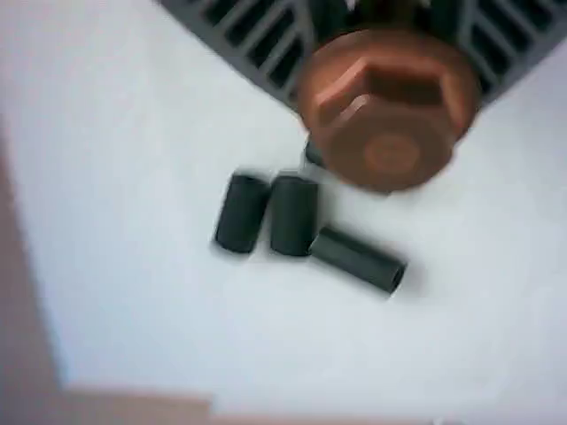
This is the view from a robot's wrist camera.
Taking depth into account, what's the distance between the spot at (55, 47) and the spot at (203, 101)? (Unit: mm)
105

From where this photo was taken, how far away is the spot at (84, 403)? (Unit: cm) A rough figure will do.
24

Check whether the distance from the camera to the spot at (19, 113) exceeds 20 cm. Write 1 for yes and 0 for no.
1

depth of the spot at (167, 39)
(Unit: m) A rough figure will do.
0.31

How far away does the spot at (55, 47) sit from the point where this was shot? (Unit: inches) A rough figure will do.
11

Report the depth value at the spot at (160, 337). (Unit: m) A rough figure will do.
0.27

